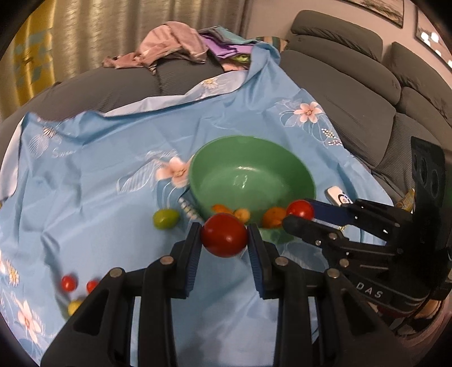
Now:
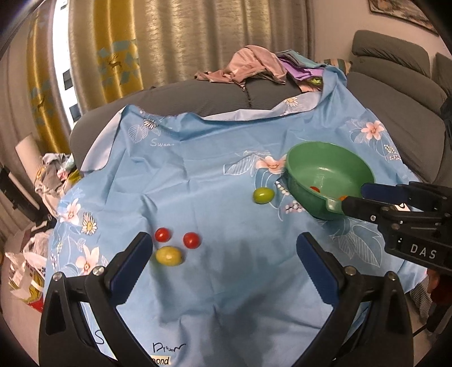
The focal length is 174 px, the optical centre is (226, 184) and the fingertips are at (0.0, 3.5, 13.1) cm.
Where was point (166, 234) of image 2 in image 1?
[72, 282]
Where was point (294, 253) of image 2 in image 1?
[212, 300]
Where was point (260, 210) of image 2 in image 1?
[165, 240]
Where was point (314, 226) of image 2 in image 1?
[231, 262]
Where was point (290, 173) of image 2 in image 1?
[193, 189]
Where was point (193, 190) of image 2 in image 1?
[88, 219]
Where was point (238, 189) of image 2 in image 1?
[137, 210]
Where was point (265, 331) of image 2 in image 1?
out of view
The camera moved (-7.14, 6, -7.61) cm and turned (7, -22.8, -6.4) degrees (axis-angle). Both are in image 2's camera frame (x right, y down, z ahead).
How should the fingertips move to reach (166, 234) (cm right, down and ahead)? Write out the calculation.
Same point in image 1: (72, 282)
Lens distortion: too large to triangulate
Depth by eye ≈ 29.0 cm
Right of the camera ≈ -10.7 cm
Down from the camera ≈ 8.9 cm
From the fingertips = (right, down, depth) - fingertips = (-10.7, 8.9, 29.0) - (0.0, 3.5, 13.1) = (-10.7, 5.4, 15.9) cm
Between the fingers? no
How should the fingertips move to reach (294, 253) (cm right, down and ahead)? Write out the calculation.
Same point in image 1: (212, 300)
Lens distortion: too large to triangulate
Depth by eye ≈ 24.2 cm
Right of the camera ≈ 10.6 cm
Down from the camera ≈ 10.7 cm
From the fingertips = (right, down, depth) - fingertips = (10.6, 10.7, 24.2) - (0.0, 3.5, 13.1) = (10.6, 7.2, 11.1) cm
Between the fingers? no
